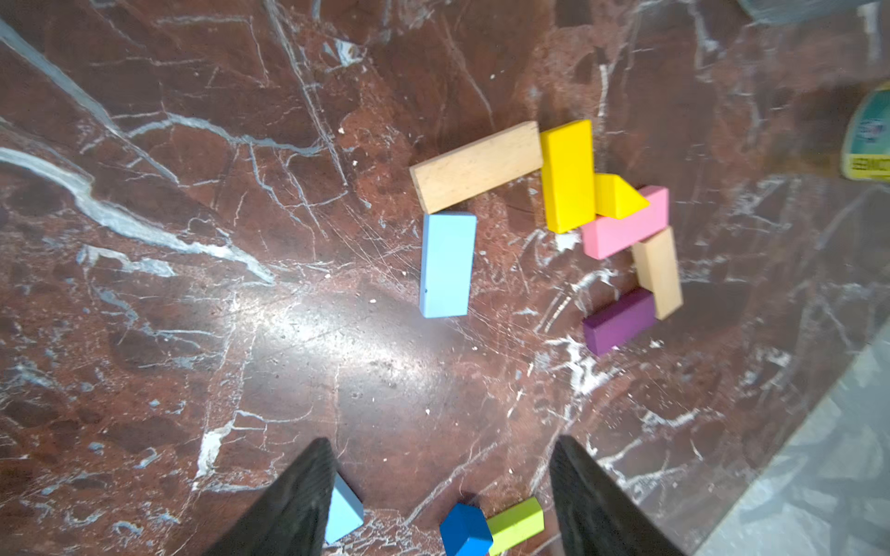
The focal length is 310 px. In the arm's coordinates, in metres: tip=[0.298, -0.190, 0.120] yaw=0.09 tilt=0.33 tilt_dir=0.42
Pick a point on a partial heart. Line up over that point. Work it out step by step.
Partial heart: pixel (568, 178)
Spot straight below the gripper: (386, 295)
Offset right in the picture ~ 0.114 m
Offset up in the picture ~ 0.066 m
Picture right, in the arm's axes = (cos(yaw), sin(yaw)) = (cos(0.09), sin(0.09)) = (0.996, 0.090)
Picture up, in the arm's axes = (-sin(yaw), cos(yaw)) = (-0.090, 0.996)
Move = offset right * picture right + offset up * picture up = 0.114 * (0.996, 0.090) + 0.066 * (-0.090, 0.996) = (0.108, 0.076) m
New position = tip + move = (0.298, -0.190) + (0.108, 0.076) = (0.406, -0.114) m
Length of the move = sqrt(0.108**2 + 0.076**2) = 0.132 m
Lined up to begin with (within 0.02 m)? 0.132 >= 0.02, so no
